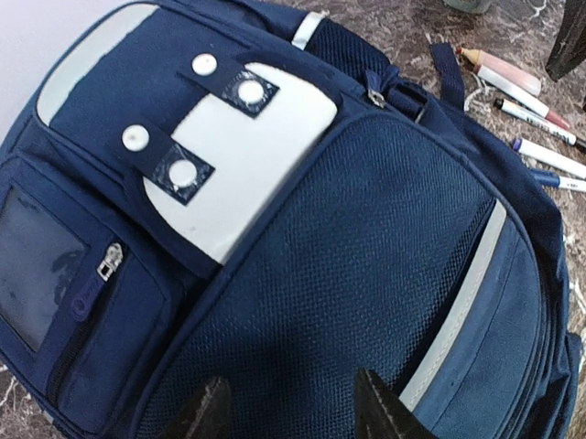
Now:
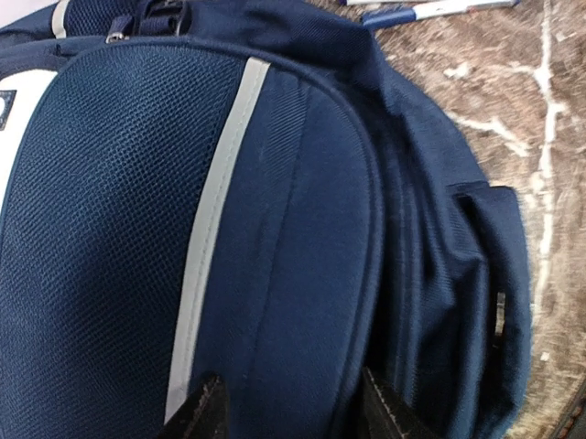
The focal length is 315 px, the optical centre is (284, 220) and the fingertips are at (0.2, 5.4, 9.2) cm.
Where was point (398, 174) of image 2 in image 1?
[545, 312]
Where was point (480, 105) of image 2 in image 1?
[572, 268]
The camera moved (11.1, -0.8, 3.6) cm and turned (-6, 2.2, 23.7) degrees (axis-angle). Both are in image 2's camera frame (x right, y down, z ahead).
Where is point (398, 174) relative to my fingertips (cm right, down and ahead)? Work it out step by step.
Same point in image 1: (545, 312)
Lens distortion: too large to triangulate
Estimated depth ≈ 10.1 cm
Right of the camera ≈ 3.8 cm
Down from the camera ≈ -1.6 cm
From the fingertips = (right, down, depth) − fingertips = (3.8, -1.6, 10.1) − (0.2, 5.4, 9.2) = (3.6, -7.0, 0.9) cm
Would closing now pinch that exact spot? no
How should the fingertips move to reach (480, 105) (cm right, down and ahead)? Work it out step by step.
Same point in image 1: (572, 268)
Lens distortion: too large to triangulate
Estimated depth ≈ 16.0 cm
Right of the camera ≈ 12.1 cm
Down from the camera ≈ -7.1 cm
From the fingertips = (right, down, depth) − fingertips = (12.1, -7.1, 16.0) − (0.2, 5.4, 9.2) = (11.9, -12.5, 6.8) cm
Would closing now pinch that exact spot? no
